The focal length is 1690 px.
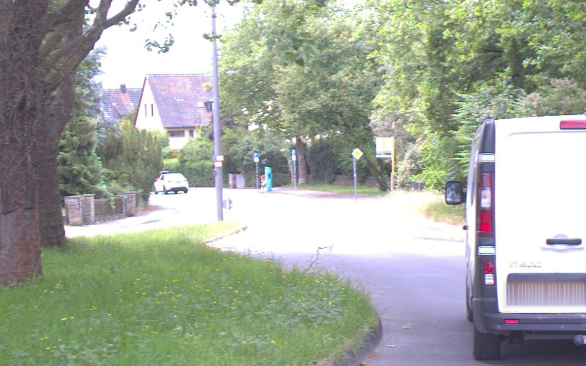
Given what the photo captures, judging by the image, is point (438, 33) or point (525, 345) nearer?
point (525, 345)

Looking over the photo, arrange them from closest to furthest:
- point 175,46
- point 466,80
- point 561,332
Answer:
point 561,332 < point 175,46 < point 466,80

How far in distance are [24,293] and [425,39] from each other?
39.3 metres

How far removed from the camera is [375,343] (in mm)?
13500

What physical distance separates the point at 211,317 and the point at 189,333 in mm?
2380

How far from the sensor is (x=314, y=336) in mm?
12324

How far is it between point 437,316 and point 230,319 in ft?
12.6

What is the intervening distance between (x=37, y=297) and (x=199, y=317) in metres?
2.97

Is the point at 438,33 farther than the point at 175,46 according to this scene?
Yes

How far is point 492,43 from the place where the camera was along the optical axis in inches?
1881

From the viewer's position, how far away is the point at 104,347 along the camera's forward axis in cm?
1256

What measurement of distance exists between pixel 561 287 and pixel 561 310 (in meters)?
0.19

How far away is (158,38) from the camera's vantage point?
3297 cm

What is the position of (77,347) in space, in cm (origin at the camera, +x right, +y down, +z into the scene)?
(-154, 117, 1213)

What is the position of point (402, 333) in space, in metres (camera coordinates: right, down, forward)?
(1.02, 1.39, 15.70)

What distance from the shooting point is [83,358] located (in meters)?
11.6

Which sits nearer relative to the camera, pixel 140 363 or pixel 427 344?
pixel 140 363

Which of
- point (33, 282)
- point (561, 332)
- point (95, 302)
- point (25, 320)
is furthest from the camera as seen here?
point (33, 282)

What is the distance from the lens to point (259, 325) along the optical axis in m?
13.3

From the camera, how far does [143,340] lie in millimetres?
12366

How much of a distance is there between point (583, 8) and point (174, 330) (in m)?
26.9

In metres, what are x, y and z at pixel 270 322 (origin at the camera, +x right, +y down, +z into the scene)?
(-0.18, 1.09, 13.35)

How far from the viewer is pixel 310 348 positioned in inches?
475
